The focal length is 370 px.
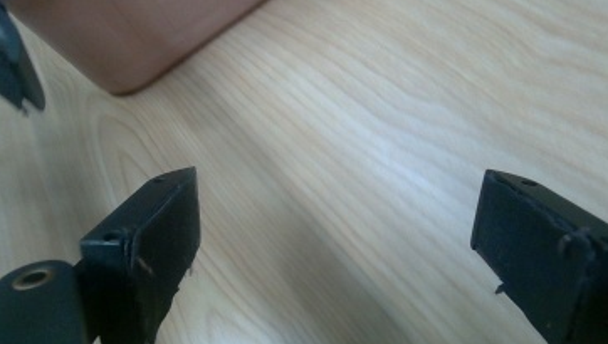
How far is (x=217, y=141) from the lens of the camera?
7.35 inches

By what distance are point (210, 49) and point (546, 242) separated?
0.685 feet

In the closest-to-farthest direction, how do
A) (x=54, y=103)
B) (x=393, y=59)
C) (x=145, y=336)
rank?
1. (x=145, y=336)
2. (x=393, y=59)
3. (x=54, y=103)

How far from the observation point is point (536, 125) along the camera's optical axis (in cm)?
14.6

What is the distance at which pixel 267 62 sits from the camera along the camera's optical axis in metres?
0.208

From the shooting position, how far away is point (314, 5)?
8.79 inches

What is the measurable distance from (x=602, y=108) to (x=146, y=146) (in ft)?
0.689

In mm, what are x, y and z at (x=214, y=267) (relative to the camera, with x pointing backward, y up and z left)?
(-151, -40, 37)

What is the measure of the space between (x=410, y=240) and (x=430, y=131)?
0.050 metres

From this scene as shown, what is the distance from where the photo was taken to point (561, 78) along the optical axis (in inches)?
6.06

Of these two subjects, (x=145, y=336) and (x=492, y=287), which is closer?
(x=145, y=336)

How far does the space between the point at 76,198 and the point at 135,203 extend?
0.500ft

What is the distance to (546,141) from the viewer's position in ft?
0.465

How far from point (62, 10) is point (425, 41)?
6.95 inches

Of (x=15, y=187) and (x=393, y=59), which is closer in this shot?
(x=393, y=59)

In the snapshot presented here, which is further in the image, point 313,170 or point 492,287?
point 313,170

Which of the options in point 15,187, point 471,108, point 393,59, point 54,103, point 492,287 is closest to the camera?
point 492,287

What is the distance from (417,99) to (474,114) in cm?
2.5

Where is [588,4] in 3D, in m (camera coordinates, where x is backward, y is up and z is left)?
(-0.170, 0.078, -0.132)

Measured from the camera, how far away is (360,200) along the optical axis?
150 mm

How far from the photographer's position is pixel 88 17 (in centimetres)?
17.9

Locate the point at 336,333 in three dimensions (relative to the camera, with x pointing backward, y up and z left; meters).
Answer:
(-0.127, -0.056, -0.011)

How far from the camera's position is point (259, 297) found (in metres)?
0.140
